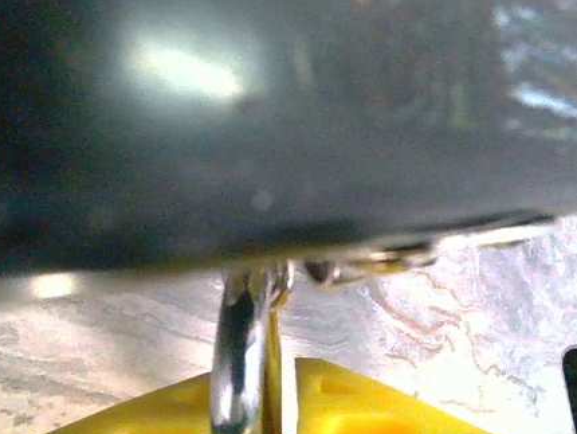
**Question:** Do you think the surface at (161,341) or the surface at (411,370) is closer to the camera? Answer in JSON.
**Answer:** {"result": "surface at (161,341)"}

**Question:** Pick the farther one: the surface at (545,242) or the surface at (192,286). Answer in JSON.
**Answer:** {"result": "surface at (545,242)"}

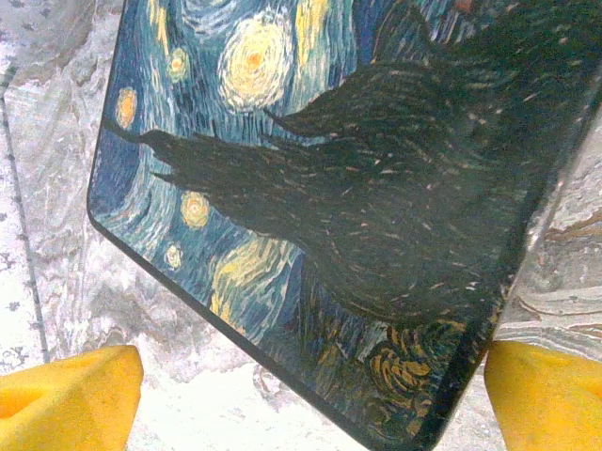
**Question:** Do you think the surface at (61,381) or the surface at (312,54) is closer to the camera? Answer in JSON.
**Answer:** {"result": "surface at (61,381)"}

**Question:** Pick the farther one: the surface at (388,83) or the surface at (179,287). Answer in JSON.
**Answer:** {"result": "surface at (179,287)"}

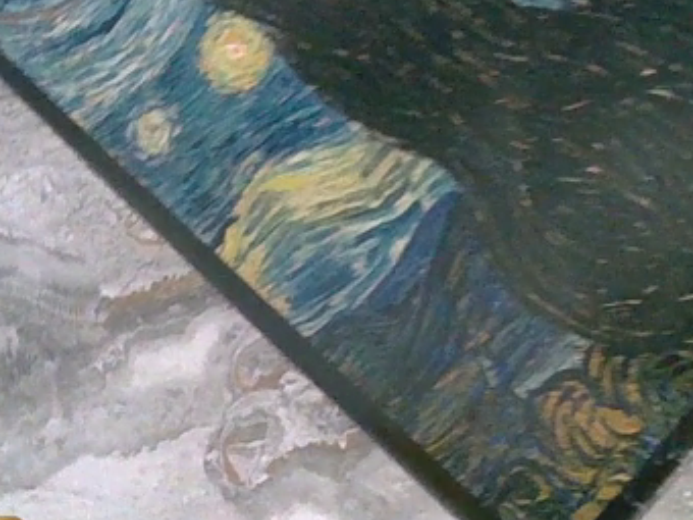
**Question:** Pick the farther one: the surface at (585,313) or the surface at (178,421). Answer in JSON.
**Answer:** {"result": "surface at (178,421)"}

